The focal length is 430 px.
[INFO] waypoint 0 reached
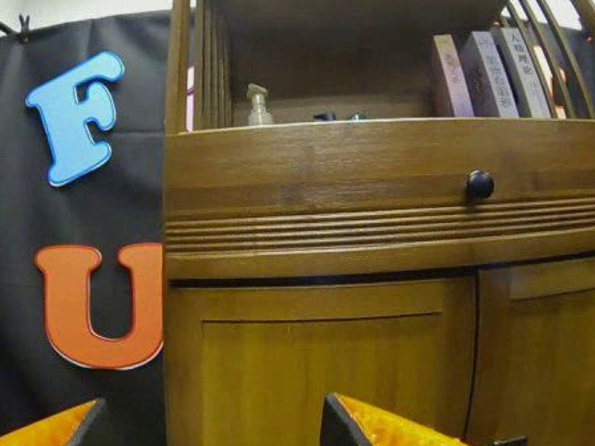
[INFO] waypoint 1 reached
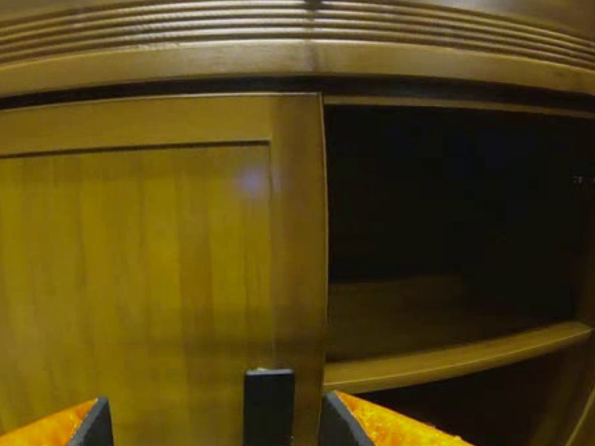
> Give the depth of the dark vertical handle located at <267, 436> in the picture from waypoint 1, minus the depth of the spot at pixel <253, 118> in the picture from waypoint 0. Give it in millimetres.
-496mm
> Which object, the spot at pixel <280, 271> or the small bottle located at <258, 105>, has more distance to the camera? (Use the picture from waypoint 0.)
the small bottle located at <258, 105>
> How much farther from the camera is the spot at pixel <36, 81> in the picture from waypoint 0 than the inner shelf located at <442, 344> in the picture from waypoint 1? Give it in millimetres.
525mm
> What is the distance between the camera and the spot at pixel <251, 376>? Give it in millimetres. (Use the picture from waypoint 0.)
332mm
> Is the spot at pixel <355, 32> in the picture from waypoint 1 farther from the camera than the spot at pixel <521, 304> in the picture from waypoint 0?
no
